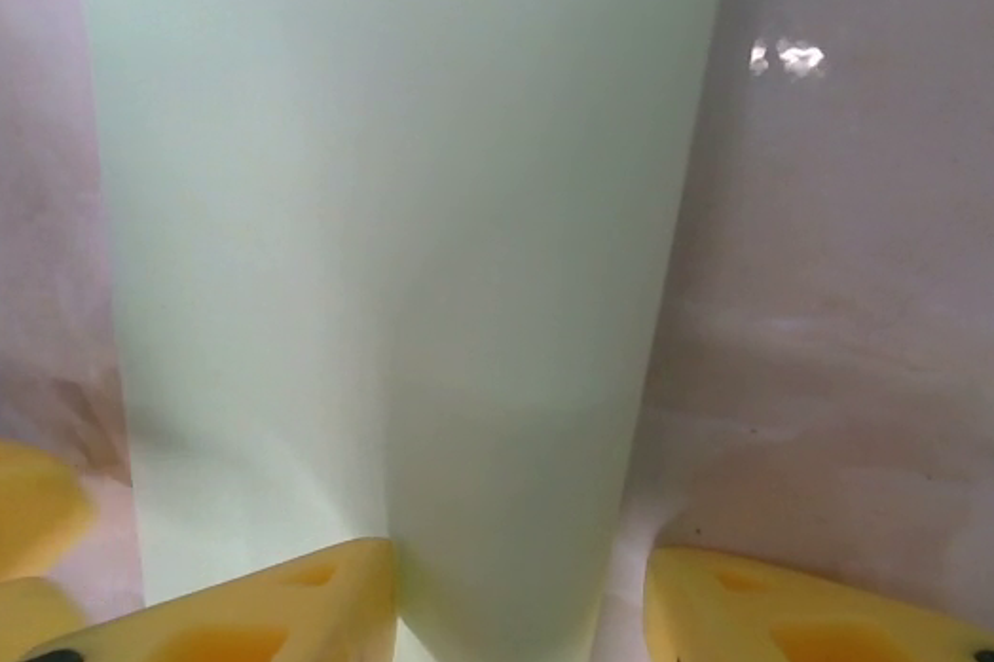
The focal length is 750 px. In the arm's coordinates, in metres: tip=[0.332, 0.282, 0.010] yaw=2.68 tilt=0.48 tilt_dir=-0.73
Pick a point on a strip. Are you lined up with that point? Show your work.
Strip: at (393, 167)
Spot straight below the gripper: (533, 569)
Offset right in the image ≈ -0.018 m
Offset up in the image ≈ 0.049 m
Image right, in the arm's axes = (cos(yaw), sin(yaw)) = (cos(2.68), sin(2.68)) = (-0.895, 0.445)
Image up, in the arm's axes = (-sin(yaw), cos(yaw)) = (-0.445, -0.895)
Move = offset right × image right + offset up × image up = -0.018 × (-0.895, 0.445) + 0.049 × (-0.445, -0.895) = (-0.006, -0.052) m
Goal = tip + move = (0.332, 0.282) + (-0.006, -0.052) = (0.326, 0.230) m
Length of the move = √((-0.006)² + (-0.052)²) = 0.052 m
Lined up (within 0.02 m)? 0.052 ≥ 0.02, so no
